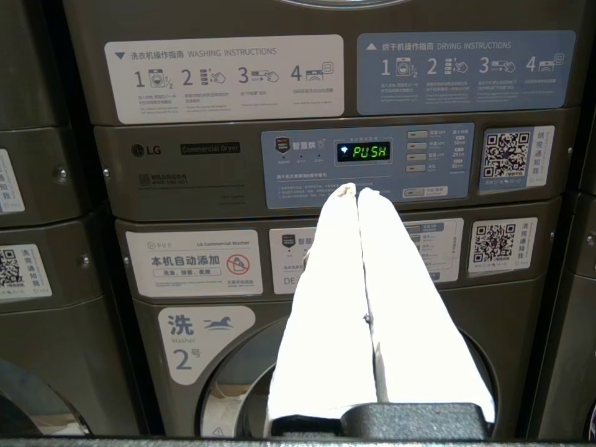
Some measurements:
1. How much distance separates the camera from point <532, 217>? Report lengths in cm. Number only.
58.6
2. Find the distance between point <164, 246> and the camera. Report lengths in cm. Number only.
58.8
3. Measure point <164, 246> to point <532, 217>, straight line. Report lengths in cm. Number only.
53.9
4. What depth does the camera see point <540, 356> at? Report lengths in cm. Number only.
71.8
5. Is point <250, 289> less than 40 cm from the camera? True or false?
False
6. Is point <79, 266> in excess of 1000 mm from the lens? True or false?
False
